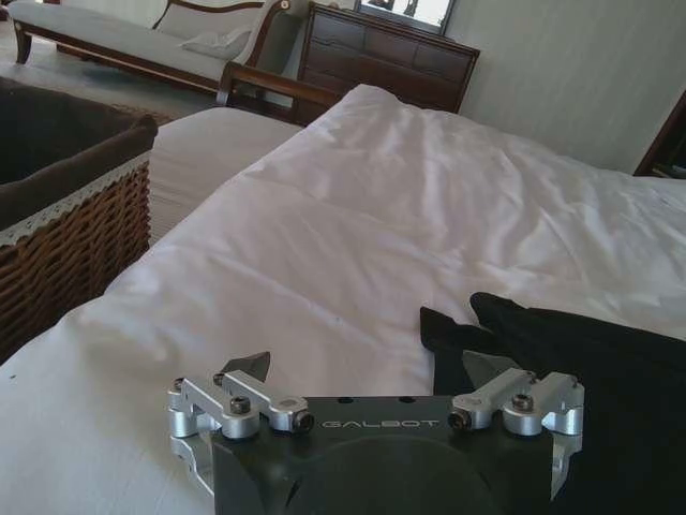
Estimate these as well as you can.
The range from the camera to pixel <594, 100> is 317.1 cm.
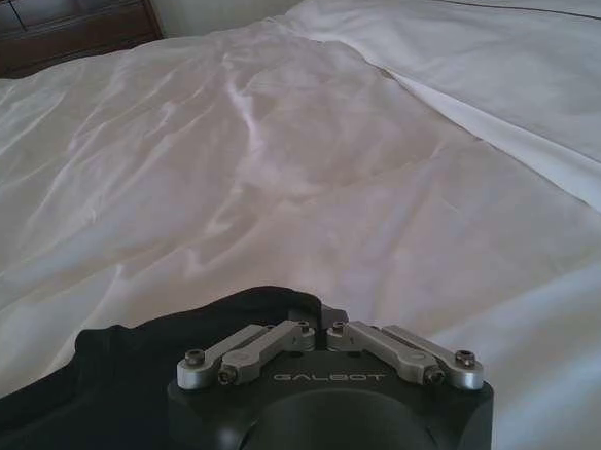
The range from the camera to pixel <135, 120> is 66.7 cm.
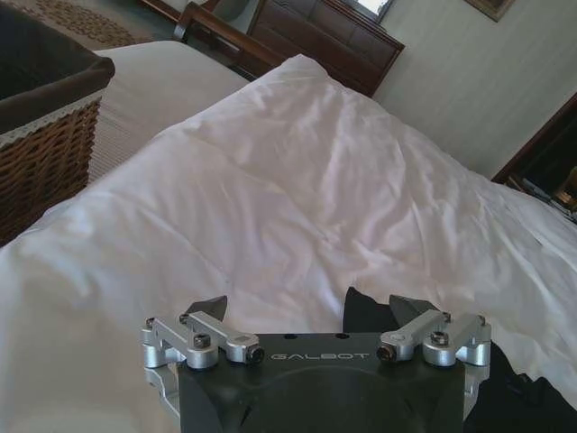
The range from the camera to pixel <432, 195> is 93.8 cm.
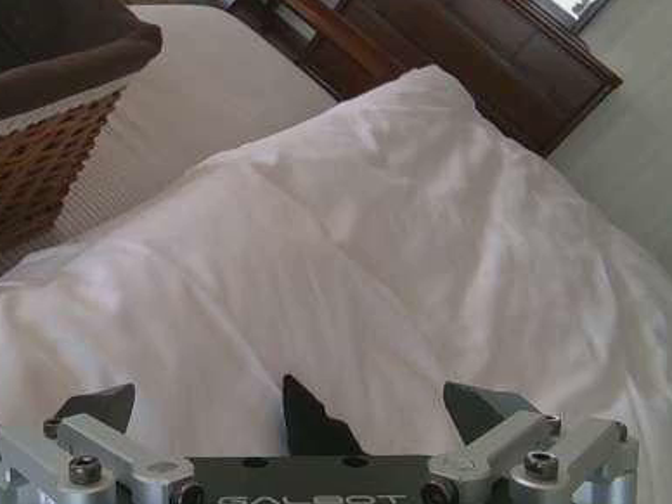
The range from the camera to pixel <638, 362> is 91.3 cm.
